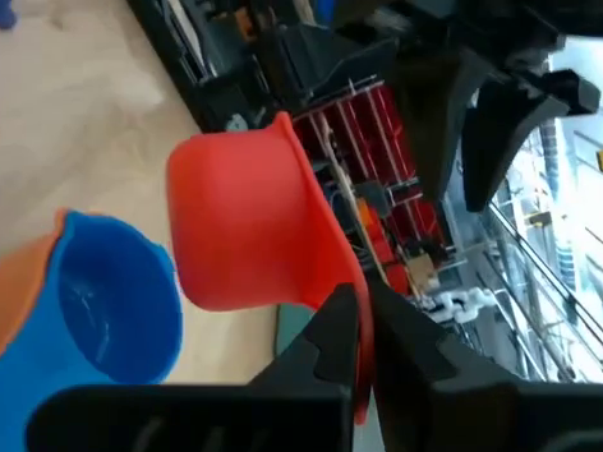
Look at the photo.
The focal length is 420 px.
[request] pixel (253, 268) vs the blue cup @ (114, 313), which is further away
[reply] The blue cup @ (114, 313) sits farther back.
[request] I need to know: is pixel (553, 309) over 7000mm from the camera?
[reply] no
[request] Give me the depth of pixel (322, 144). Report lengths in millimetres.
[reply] Looks like 3323mm.
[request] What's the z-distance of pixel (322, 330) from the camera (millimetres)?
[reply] I'd say 76mm.
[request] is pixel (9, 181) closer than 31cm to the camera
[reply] yes
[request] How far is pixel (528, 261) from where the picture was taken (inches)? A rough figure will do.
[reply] Somewhere near 167in.
